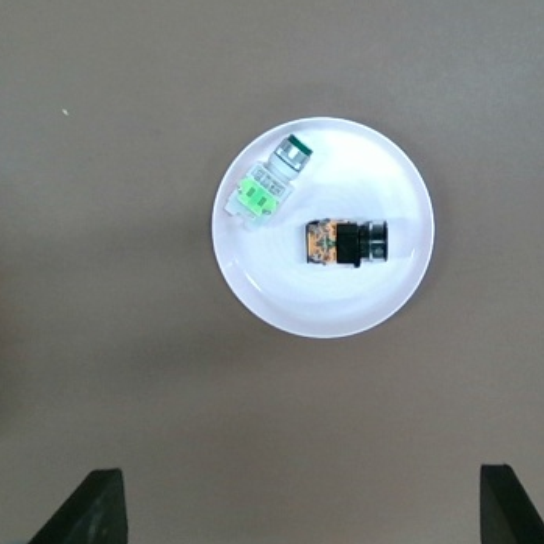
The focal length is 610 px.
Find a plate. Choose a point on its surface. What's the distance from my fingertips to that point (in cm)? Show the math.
Where the fingertips would meet: at (302, 477), depth ≈ 16.4 cm
Plate: at (357, 178), depth ≈ 50.8 cm
Ahead = object depth − fingertip depth = 50.8 − 16.4 = 34.4 cm
Right of the fingertips ≈ 2.4 cm
Down from the fingertips ≈ -12.7 cm
Straight-line distance = √(ahead² + right² + down²) = √(34.4² + 2.4² + (-12.7)²) = 36.7 cm
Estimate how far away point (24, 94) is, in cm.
50.7
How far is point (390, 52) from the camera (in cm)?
49.1
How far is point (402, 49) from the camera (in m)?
0.49
